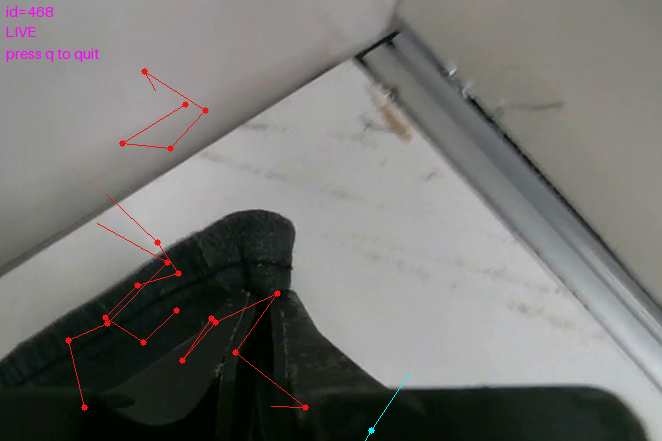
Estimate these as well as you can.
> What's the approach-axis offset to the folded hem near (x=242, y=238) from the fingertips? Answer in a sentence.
The fingertips would draw level with the folded hem near (x=242, y=238) after a forward move of 0.9 centimetres.
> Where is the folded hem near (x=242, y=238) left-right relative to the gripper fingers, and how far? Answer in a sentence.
Compared with the fingertips, the folded hem near (x=242, y=238) sits off to the side by 0.5 centimetres left.
